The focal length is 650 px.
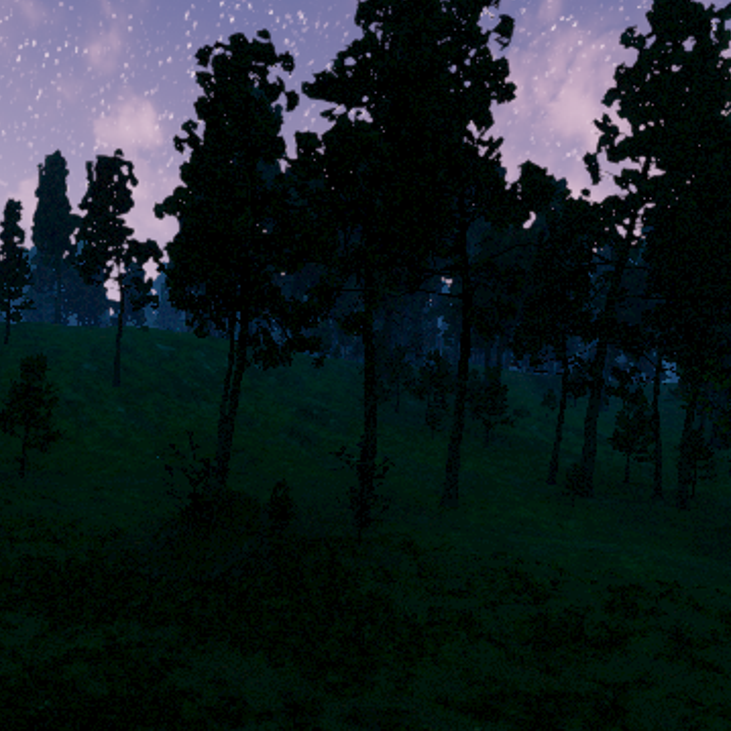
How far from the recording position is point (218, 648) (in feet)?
70.1

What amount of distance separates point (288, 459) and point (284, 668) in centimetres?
3930

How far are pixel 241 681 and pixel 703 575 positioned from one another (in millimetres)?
28822

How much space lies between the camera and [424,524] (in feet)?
146

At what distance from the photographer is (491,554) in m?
37.4

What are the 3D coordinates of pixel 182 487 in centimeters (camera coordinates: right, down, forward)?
(-1396, 933, 4755)

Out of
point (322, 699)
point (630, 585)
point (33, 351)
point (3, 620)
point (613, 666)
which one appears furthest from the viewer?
point (33, 351)

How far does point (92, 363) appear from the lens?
244 ft

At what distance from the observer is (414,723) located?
1675 centimetres

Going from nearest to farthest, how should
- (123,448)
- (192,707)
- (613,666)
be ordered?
1. (192,707)
2. (613,666)
3. (123,448)

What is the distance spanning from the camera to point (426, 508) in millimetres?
48539

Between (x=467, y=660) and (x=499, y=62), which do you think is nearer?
(x=467, y=660)

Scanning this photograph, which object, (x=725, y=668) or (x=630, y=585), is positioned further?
(x=630, y=585)

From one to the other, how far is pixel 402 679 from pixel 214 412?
54.2 metres

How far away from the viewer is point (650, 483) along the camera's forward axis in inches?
2585

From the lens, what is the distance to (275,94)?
41.7 m

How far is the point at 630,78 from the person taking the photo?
202 ft

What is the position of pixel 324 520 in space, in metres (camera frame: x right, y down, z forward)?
(-2.84, 10.56, 43.23)

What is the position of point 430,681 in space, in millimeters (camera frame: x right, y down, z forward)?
(2096, 10342, 20702)

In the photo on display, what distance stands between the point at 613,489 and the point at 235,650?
49.8m

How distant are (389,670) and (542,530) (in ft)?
92.3

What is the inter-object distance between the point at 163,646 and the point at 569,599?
1896cm
